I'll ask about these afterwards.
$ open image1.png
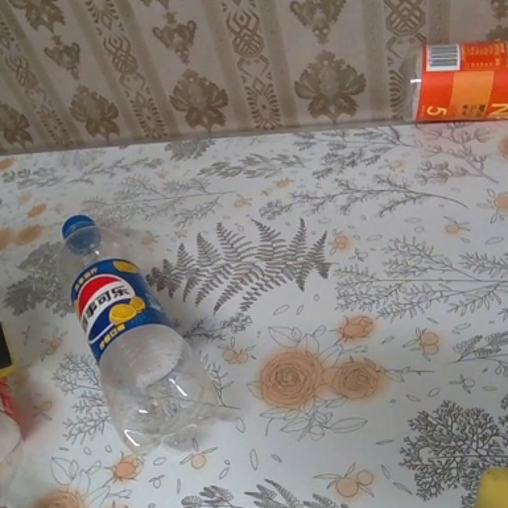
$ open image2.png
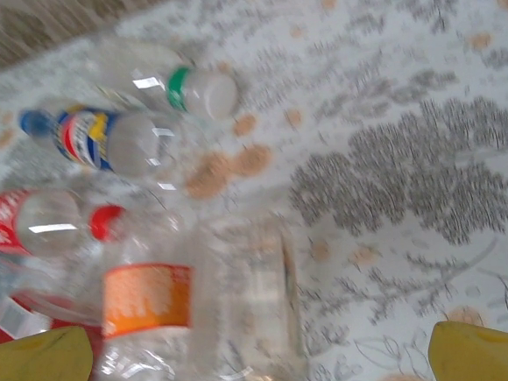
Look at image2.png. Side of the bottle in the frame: left.
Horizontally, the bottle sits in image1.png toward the left.
